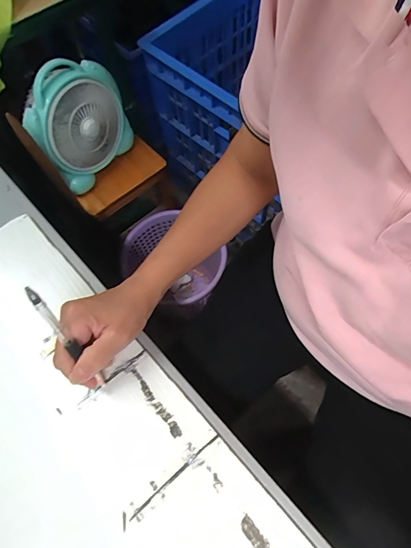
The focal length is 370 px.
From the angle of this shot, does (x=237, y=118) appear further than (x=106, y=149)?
No

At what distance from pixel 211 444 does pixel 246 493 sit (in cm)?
5.2

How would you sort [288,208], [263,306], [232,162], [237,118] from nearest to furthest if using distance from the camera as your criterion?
[288,208]
[232,162]
[263,306]
[237,118]

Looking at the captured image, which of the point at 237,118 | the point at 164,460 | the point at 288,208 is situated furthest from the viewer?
the point at 237,118

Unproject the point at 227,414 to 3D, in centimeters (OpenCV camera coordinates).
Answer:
(3.1, 19.9, 53.3)

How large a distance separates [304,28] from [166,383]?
0.324m

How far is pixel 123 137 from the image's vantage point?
0.886 m

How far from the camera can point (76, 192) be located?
86.4 centimetres

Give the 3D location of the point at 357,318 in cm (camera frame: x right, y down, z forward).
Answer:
(13.5, 4.0, 33.3)

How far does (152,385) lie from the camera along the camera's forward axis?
0.386 metres

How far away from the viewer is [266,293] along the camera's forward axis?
0.566 meters

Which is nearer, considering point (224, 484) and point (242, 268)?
point (224, 484)

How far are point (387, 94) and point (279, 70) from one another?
9.0 centimetres

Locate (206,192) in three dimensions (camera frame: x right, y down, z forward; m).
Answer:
(0.001, -0.093, 0.424)

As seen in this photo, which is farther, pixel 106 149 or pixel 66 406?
pixel 106 149

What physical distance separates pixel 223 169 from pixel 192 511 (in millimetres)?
349

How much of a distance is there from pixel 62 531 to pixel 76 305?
0.668ft

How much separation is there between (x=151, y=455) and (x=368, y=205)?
0.961 ft

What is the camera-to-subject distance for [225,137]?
853 millimetres

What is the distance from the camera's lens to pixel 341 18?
21.5 cm

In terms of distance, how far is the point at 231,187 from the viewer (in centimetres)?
42.6

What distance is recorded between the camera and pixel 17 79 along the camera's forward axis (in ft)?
2.434

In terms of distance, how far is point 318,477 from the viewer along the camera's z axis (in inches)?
18.58
